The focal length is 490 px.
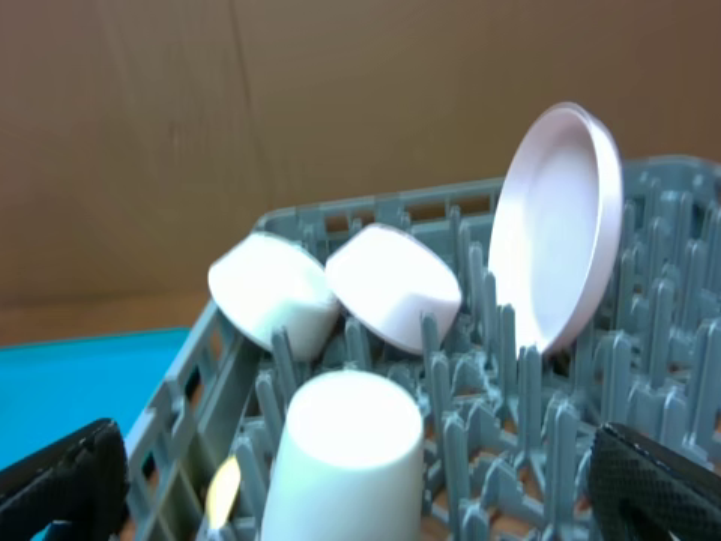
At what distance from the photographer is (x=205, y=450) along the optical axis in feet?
1.04

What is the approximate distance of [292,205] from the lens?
60.4 cm

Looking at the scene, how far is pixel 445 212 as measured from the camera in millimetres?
569

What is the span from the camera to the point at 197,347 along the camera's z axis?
1.072 feet

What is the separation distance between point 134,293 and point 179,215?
0.14 metres

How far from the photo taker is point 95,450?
0.08 meters

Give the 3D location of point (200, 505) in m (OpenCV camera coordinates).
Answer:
(-0.102, 0.149, 0.307)

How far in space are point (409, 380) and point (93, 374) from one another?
0.34 metres

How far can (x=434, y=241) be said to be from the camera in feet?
1.87

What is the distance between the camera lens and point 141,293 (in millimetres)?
676

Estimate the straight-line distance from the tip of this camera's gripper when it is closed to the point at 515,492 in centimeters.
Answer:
22.2

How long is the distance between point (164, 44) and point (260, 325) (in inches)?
14.36

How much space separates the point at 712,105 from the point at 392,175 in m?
0.36

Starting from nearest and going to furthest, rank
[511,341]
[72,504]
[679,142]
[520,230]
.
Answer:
[72,504] → [511,341] → [520,230] → [679,142]

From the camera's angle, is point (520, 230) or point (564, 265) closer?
point (564, 265)

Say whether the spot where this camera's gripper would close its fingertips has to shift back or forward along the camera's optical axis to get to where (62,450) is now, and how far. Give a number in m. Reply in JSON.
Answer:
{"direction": "back", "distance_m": 0.018}

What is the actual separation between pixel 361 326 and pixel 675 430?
210 millimetres

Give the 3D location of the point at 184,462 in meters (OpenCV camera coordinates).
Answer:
(-0.106, 0.115, 0.291)

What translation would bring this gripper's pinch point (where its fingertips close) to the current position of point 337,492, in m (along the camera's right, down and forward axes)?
(-0.008, 0.049, 0.089)

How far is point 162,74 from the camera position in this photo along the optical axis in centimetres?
54.8

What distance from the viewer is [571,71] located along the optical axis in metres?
0.52

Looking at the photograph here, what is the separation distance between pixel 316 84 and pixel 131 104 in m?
0.22

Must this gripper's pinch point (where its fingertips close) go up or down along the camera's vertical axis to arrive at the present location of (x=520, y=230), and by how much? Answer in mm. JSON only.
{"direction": "up", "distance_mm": 69}

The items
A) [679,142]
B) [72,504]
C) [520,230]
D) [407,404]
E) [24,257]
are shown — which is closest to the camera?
[72,504]

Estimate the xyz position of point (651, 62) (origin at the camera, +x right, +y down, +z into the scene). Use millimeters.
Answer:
(309, -221, 515)

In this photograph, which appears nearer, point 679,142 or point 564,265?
point 564,265
